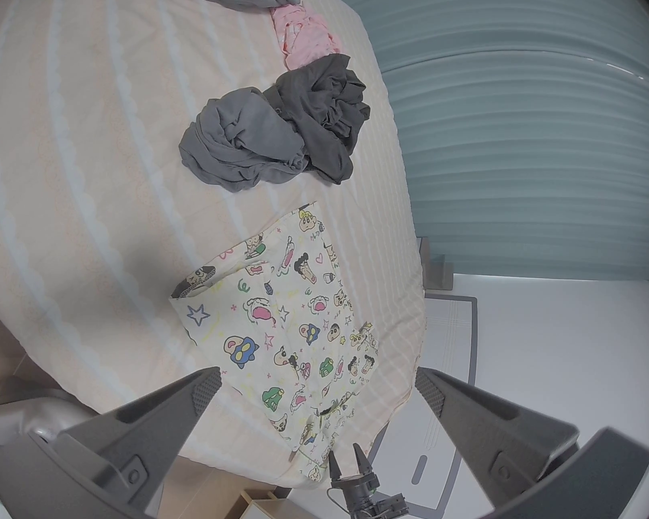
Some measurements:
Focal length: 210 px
[request] Does the surface at (378, 320) lie beyond 70 inches of the camera?
[reply] no
[request] Give me the depth of the surface at (267, 366). I need it in inches. Digits only.
[reply] 11.3
[request] Find the real distance, not the image one, between the surface at (487, 339) and the surface at (261, 204). I need it in inches. Digits only.
[reply] 62.3
[request] From where this photo was taken, how far away is the surface at (261, 204) (inches)? Digits only.
[reply] 11.8
[request] Less than 30 inches between the lens and the surface at (487, 339)?
[reply] no
[request] Find the depth of the surface at (290, 379). I need it in inches. Digits only.
[reply] 12.8
[request] Let me know the depth of the surface at (293, 411). I need it in inches. Digits only.
[reply] 13.4
